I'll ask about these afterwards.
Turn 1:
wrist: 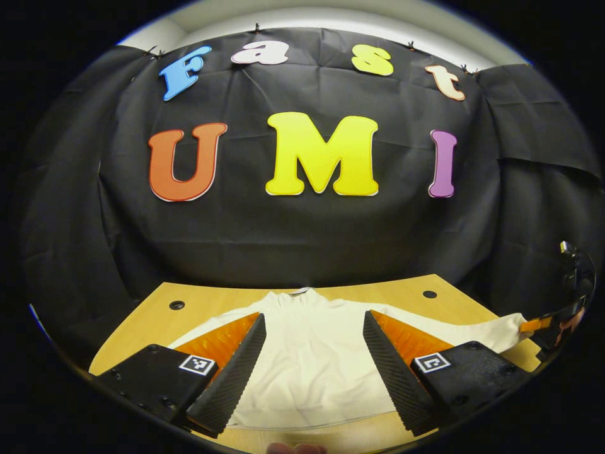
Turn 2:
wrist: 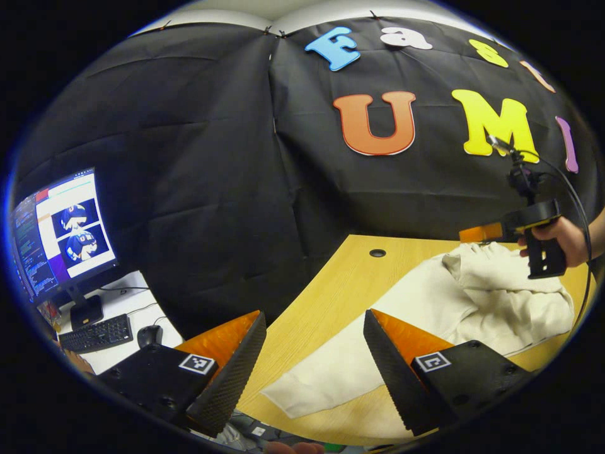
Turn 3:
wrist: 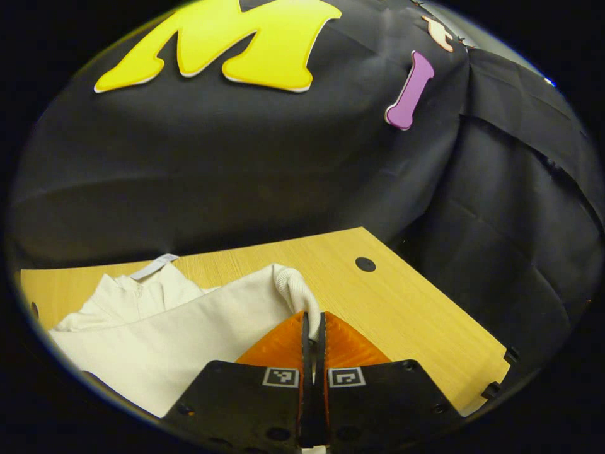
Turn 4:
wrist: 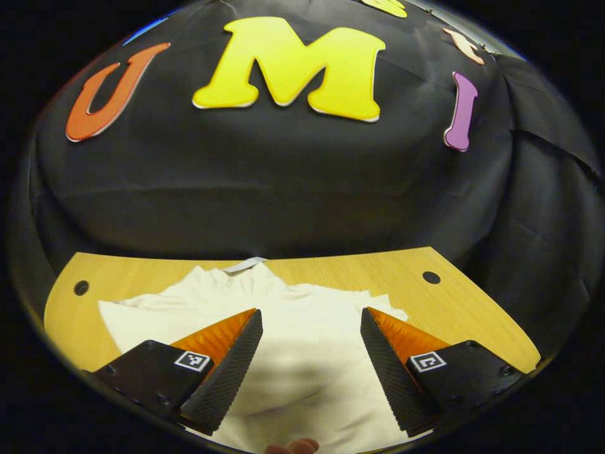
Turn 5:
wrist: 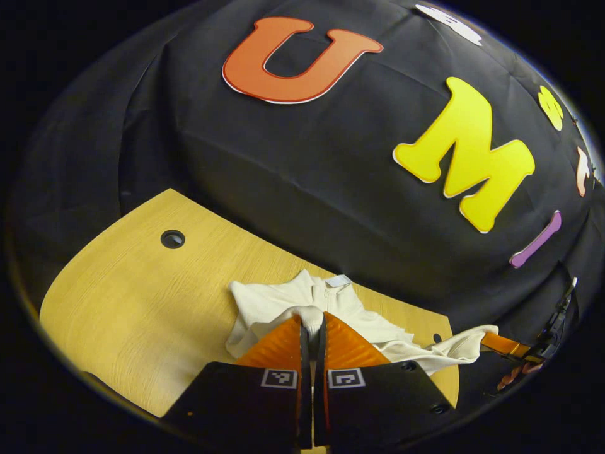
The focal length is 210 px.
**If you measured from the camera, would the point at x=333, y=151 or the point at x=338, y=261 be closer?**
point at x=333, y=151

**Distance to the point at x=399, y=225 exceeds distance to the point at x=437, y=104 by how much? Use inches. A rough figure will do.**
6

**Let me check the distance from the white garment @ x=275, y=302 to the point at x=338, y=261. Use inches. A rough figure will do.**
9

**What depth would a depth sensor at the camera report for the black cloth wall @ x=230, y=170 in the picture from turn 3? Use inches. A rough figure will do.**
11

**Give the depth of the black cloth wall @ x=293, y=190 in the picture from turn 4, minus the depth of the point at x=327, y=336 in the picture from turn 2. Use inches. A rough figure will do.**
3

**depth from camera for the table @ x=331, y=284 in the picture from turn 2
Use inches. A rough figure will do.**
18

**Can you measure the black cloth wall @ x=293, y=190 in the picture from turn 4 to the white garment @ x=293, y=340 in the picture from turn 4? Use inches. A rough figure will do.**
11

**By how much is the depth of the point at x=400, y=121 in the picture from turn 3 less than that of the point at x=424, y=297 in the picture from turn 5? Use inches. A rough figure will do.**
6

